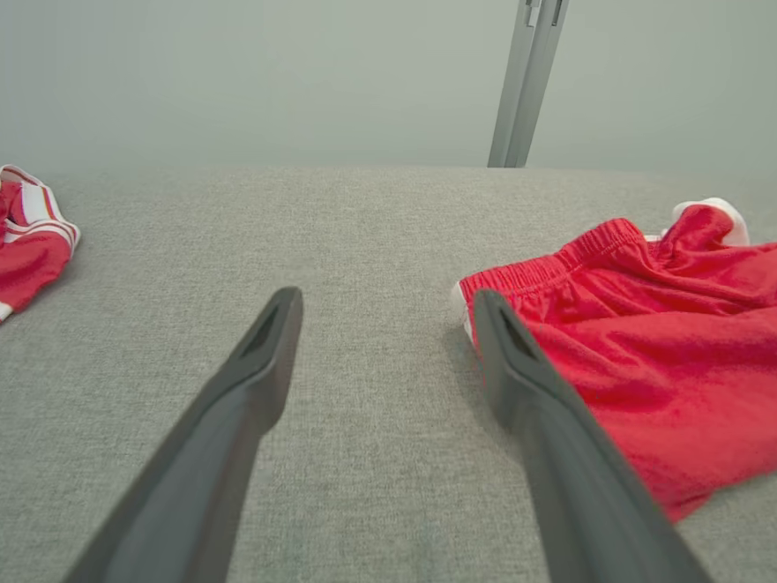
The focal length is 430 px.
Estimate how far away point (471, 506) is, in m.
0.170
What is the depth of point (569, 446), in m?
0.067
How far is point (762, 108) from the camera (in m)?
0.706
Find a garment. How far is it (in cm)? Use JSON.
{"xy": [744, 351], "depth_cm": 19.3}
